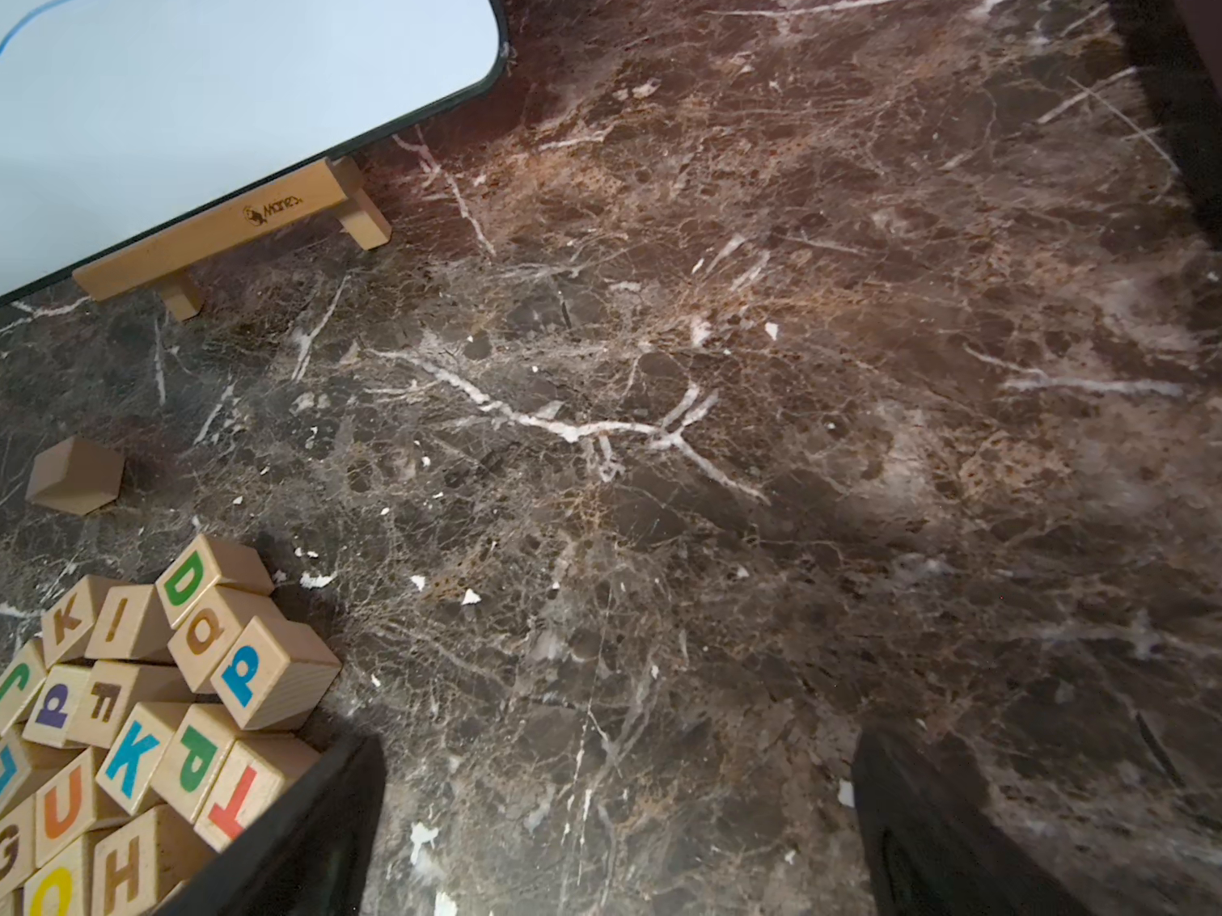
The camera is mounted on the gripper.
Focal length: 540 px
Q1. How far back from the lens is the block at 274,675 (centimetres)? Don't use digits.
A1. twenty-one centimetres

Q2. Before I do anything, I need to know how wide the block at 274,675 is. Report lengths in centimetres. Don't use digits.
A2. four centimetres

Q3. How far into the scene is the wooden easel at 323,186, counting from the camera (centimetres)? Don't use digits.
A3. twenty-nine centimetres

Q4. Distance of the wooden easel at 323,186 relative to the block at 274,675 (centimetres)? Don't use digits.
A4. twenty-three centimetres

